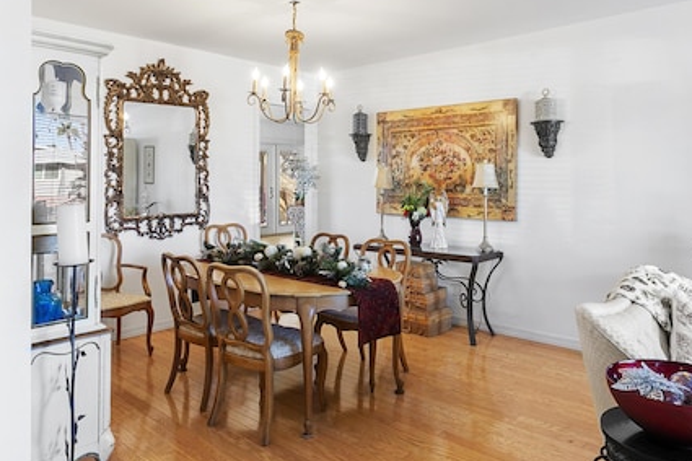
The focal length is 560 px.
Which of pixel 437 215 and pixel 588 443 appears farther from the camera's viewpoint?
pixel 437 215

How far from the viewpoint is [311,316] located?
2.90m

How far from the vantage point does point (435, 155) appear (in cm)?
532

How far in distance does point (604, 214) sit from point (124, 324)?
4.04 metres

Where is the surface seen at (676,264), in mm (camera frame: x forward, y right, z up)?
(3980, 2351, -245)

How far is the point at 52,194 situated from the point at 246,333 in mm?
1144

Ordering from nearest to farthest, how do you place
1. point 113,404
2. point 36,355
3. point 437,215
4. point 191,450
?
point 36,355 → point 191,450 → point 113,404 → point 437,215

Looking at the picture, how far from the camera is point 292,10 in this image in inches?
159

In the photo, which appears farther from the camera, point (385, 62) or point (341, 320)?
point (385, 62)

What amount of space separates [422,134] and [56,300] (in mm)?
3827

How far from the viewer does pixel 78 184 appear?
7.85ft

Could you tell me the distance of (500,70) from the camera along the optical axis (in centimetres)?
487

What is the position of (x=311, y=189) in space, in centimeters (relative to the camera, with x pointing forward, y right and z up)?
(635, -38, 45)

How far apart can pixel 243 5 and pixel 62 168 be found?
6.91ft

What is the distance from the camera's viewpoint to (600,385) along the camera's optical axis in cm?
205

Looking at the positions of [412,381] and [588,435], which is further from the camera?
[412,381]

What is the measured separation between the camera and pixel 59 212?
2.07 metres

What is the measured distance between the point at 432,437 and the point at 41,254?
6.72 ft

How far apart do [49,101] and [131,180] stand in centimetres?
255

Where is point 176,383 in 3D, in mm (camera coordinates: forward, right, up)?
(3667, -1110, -1006)

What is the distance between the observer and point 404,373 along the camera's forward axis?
3908 millimetres

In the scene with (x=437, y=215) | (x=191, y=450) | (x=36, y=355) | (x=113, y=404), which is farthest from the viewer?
(x=437, y=215)

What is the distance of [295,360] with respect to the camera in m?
2.96
